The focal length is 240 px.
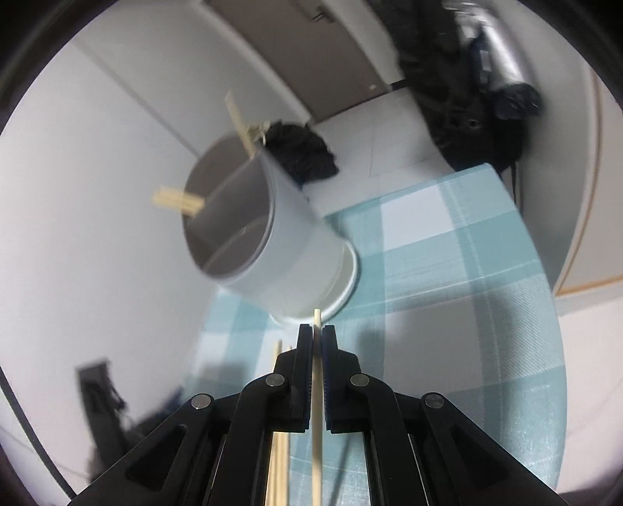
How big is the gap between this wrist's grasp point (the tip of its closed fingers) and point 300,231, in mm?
83

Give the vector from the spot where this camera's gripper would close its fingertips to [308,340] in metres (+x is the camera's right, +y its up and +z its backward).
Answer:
(-0.005, 0.005, 0.025)

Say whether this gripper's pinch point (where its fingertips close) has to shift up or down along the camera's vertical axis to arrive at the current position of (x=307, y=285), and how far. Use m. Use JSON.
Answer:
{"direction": "up", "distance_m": 0.024}

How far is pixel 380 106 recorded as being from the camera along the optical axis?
1606 mm

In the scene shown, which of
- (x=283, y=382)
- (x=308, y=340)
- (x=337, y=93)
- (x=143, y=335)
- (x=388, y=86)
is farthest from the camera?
(x=337, y=93)

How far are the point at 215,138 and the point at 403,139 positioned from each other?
1121 millimetres

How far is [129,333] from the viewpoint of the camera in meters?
0.734

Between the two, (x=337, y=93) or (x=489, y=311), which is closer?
(x=489, y=311)

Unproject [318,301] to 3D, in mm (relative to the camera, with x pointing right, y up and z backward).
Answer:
(1, -28, -212)

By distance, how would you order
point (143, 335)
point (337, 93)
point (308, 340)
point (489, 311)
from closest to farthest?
point (308, 340) → point (489, 311) → point (143, 335) → point (337, 93)

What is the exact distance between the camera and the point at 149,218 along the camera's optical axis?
88.1cm

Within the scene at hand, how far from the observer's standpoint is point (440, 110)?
275 mm

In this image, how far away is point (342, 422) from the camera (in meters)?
0.064

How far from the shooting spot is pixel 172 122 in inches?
38.58

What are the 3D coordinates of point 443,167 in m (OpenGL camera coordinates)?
(0.522, 0.426, -0.834)

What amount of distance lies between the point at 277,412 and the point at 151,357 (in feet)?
3.484

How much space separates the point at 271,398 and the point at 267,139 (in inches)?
51.13

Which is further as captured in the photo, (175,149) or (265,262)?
(175,149)

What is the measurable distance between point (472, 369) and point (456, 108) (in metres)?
0.337

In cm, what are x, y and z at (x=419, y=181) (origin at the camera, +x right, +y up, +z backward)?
(41.0, 35.6, -86.8)

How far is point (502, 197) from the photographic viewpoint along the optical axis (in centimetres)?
17.6

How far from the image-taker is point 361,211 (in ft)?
0.967

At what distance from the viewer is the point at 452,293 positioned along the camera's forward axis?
16.7 cm

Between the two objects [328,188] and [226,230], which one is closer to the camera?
[226,230]

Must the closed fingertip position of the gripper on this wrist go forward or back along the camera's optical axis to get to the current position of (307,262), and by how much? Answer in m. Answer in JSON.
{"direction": "forward", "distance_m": 0.059}

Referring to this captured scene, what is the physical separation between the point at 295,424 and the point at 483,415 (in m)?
0.127

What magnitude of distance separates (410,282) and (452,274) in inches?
1.49
